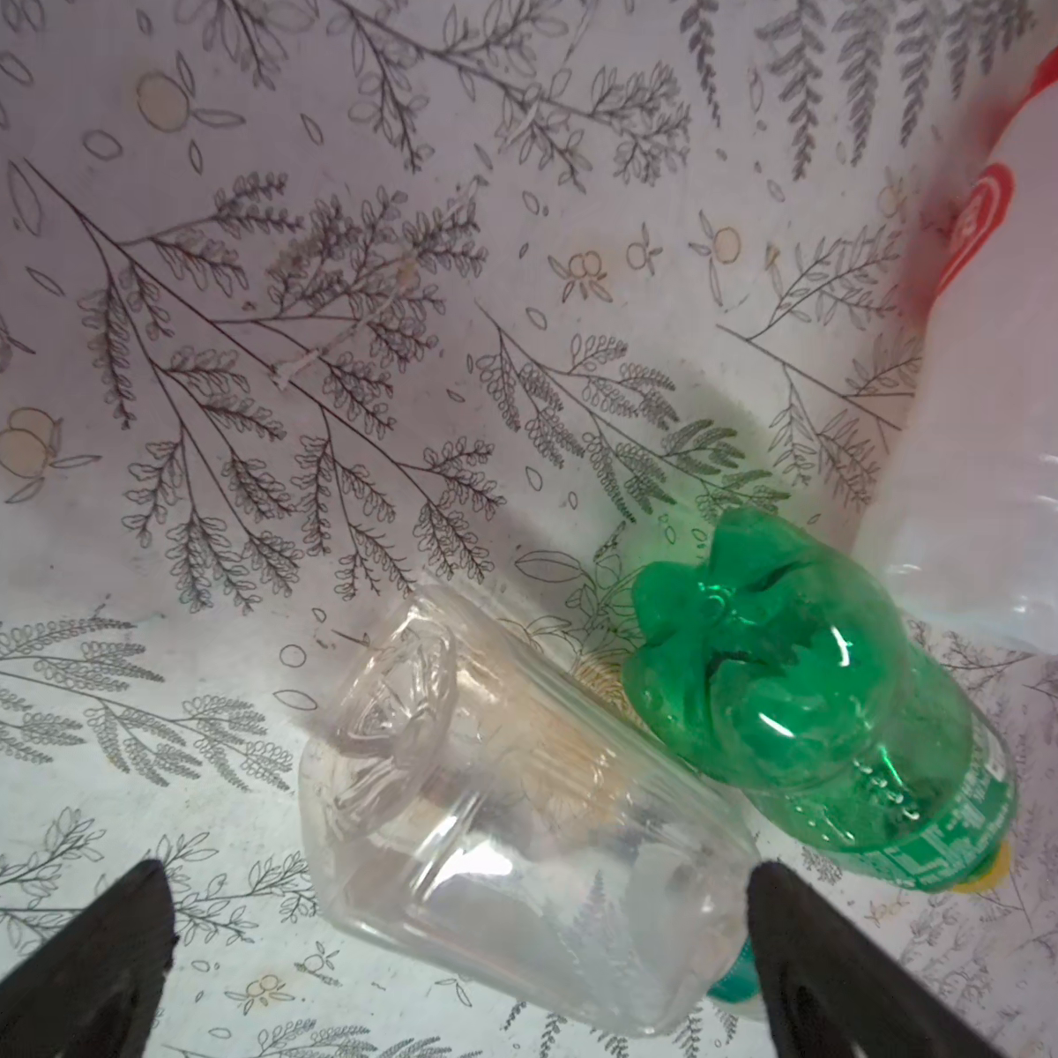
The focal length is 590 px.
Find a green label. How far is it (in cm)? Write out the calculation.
Position in the image: (937, 857)
Edge pixels: (879, 877), (1009, 763)
Size in the image = √((1009 − 879)² + (877 − 763)²) = 173 px
True size ≈ 4.3 cm
Depth = focal length × true size / size in the image = 590 × 4.3 / 173 = 14.7 cm
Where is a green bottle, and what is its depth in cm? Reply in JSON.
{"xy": [778, 681], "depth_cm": 13.0}
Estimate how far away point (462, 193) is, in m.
0.134
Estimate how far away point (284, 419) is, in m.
0.134
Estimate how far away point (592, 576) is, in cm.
16.9
